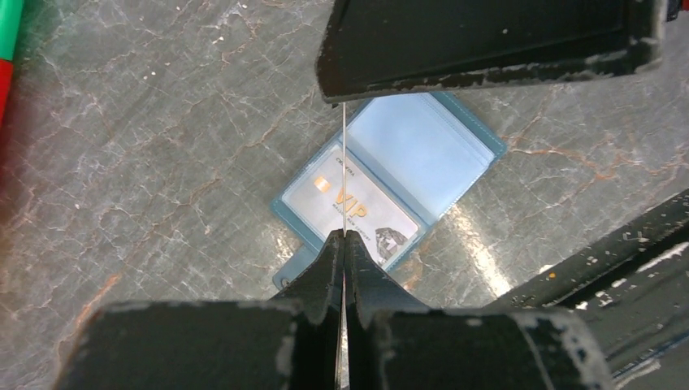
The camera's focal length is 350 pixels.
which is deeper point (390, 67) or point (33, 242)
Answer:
point (33, 242)
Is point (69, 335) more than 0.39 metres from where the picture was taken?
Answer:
no
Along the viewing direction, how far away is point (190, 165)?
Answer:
about 0.276 metres
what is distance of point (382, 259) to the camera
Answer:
about 0.264 metres
